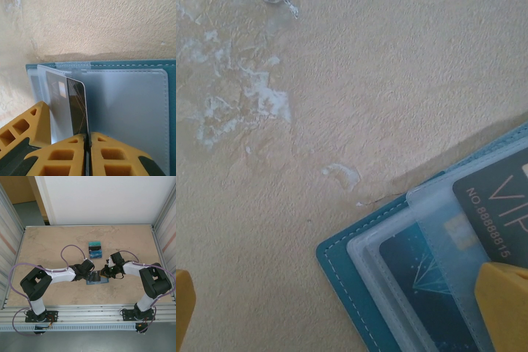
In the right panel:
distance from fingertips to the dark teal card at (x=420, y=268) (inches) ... 1.2
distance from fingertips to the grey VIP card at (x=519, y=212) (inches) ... 2.6
